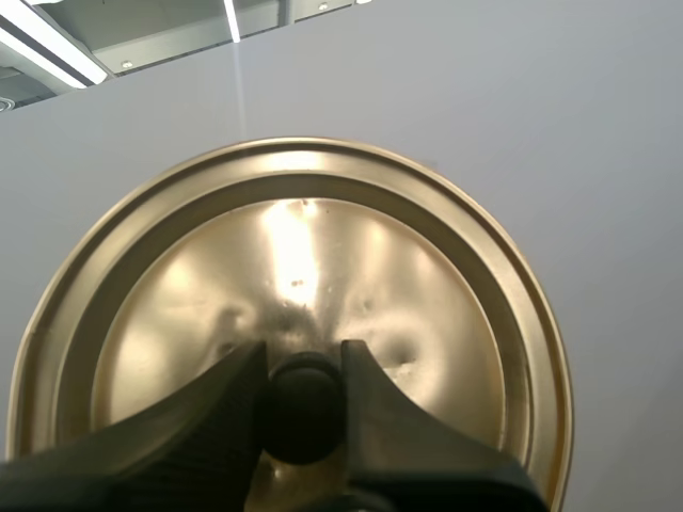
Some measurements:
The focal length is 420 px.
How far is the knob at pixel <303, 411> from where the picture was taken? Tell me briefly.
It's 4.4 in away.
How far back from the lens is the spot at <295, 158>? Tell me briefly.
It's roughly 5.6 in from the lens.
Find out if the spot at <454, 64> is farther than 8.3 in from the camera
Reply YES or NO.
YES
depth from camera for the spot at <162, 427>
Tell me briefly.
Estimated at 2.8 in.
Say which is nearer to the lens: the spot at <608, 267> or the spot at <227, 452>. Tell me briefly.
The spot at <227, 452> is in front.
Based on this photo, what's the distance between the knob at pixel <303, 411> and the spot at <608, 267>? Tell me briefly.
12.2 in or so.
